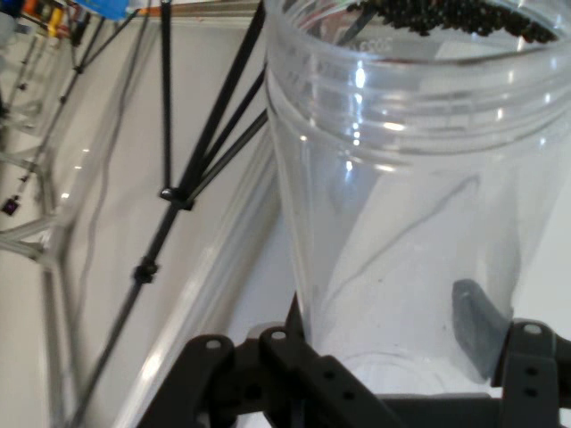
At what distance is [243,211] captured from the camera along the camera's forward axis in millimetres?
1105

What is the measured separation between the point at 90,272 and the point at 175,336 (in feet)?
5.549

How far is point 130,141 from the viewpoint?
8.730ft

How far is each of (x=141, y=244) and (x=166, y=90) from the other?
1404 mm

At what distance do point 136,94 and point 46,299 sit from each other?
1.248 metres

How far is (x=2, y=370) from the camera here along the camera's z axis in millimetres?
3352

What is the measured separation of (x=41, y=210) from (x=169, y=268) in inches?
112.94

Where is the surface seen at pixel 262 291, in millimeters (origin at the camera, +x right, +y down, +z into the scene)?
(-46, 155, 1078)

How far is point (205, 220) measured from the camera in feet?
4.943

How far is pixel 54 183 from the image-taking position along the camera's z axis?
13.587ft

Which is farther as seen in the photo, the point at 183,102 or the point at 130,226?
the point at 130,226

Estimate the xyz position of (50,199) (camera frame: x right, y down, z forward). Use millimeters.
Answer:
(-1745, -106, 4038)

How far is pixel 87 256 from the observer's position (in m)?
2.779

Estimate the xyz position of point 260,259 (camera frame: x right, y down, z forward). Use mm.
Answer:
(-53, 95, 1119)

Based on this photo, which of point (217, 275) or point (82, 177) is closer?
point (217, 275)

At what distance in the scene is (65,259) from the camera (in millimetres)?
3142

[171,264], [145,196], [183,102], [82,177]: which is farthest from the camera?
[82,177]

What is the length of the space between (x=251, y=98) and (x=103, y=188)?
2070mm

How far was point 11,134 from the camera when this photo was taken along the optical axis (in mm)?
6667

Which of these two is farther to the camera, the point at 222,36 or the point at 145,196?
the point at 145,196

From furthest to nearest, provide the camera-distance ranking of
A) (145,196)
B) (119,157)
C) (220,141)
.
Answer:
1. (119,157)
2. (145,196)
3. (220,141)

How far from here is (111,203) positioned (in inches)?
105.51

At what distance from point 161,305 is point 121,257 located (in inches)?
30.51
